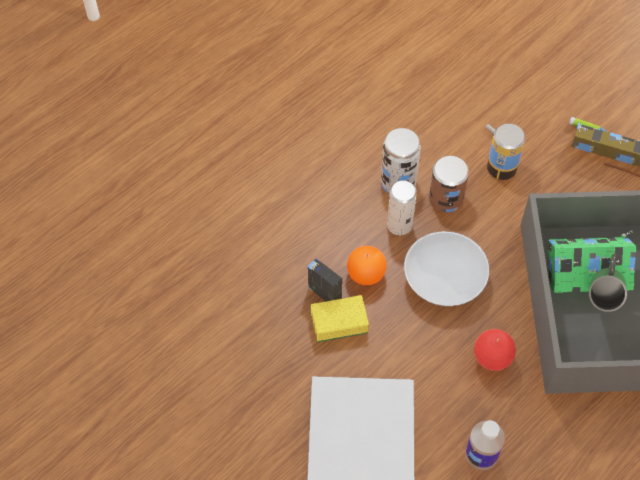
point-to-point distance the bowl at <446, 268>–the can at <401, 207> ... 0.16 m.
front-most of the sponge at <339, 318>, pixel <56, 105> ... The sponge at <339, 318>.
farthest of pixel <440, 2> and the can at <401, 207> ... Pixel <440, 2>.
the bowl at <446, 268> depth ... 2.22 m.
